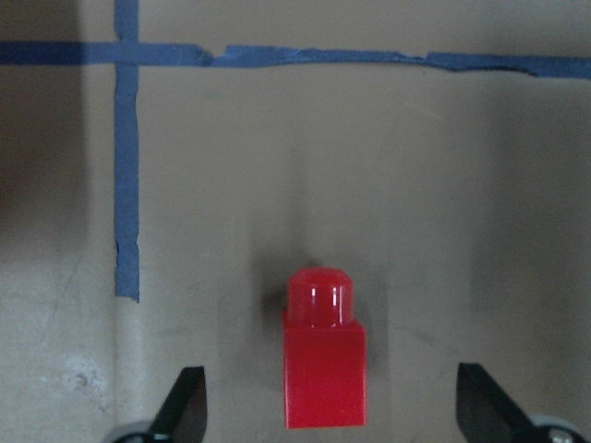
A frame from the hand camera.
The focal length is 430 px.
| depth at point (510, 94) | 195 millimeters |
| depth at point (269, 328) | 189 millimeters |
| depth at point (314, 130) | 188 millimeters |
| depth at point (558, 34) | 196 millimeters |
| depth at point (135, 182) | 183 millimeters |
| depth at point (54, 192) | 180 millimeters |
